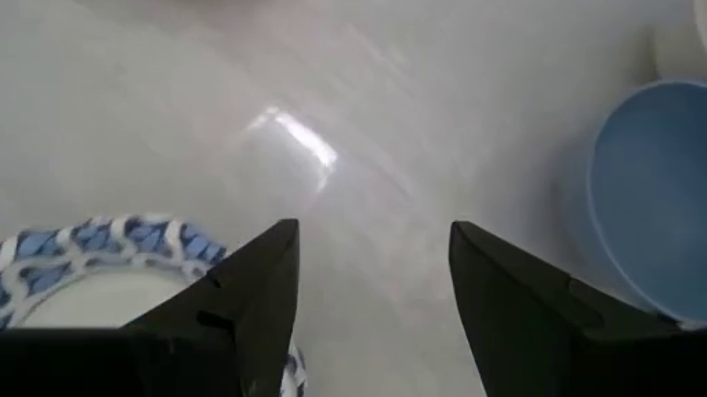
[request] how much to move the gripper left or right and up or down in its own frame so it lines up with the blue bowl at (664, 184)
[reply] Right by 25.0 centimetres, then down by 7.9 centimetres
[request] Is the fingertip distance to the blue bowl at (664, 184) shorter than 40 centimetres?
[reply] Yep
